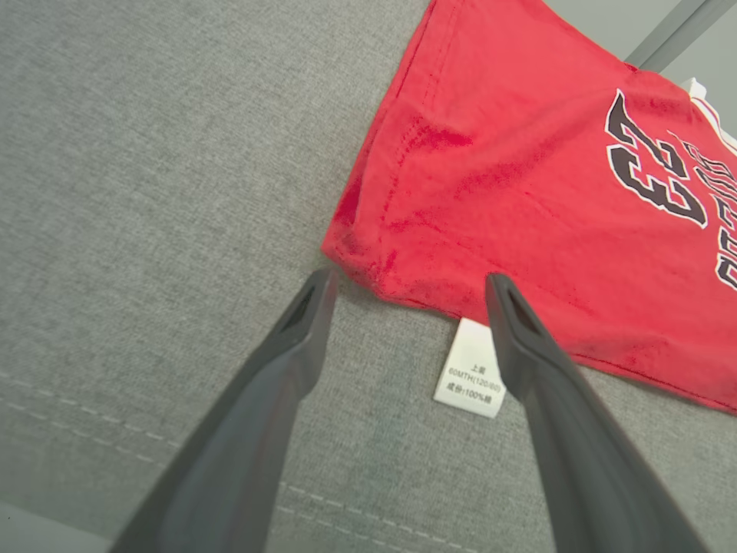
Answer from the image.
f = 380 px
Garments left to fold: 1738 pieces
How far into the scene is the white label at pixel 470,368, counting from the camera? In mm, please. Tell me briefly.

Approximately 129 millimetres.

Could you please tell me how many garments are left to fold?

1738 pieces

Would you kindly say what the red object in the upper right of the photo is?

A red shirt

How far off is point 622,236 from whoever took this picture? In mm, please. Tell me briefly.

Around 177 millimetres.

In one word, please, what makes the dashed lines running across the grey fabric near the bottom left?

Stitching

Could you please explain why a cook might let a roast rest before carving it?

Resting helps the meat keep more of its juices when it is carved.

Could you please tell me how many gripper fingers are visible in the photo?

There are two gripper fingers visible.

